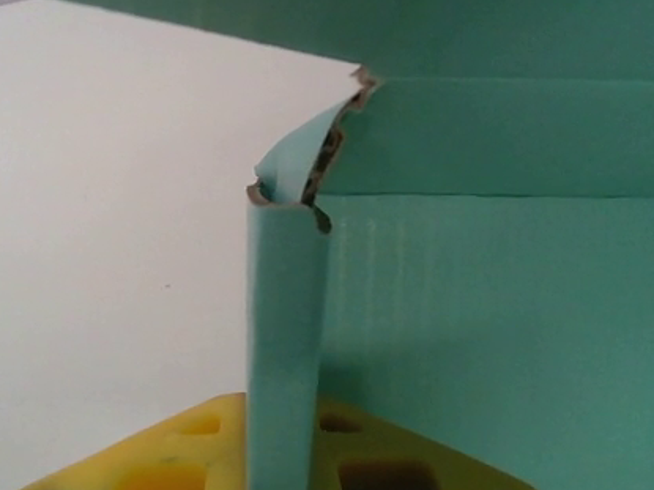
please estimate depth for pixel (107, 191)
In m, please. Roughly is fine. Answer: 0.30m.
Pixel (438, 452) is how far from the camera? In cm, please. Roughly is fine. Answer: It's about 8cm away.
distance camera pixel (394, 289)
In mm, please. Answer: That's 153mm.
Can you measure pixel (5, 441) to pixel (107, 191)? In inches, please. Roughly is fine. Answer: Around 5in, point to point.
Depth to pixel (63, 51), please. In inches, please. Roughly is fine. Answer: It's 14in away.
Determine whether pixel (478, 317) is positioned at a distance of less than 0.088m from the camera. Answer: nope
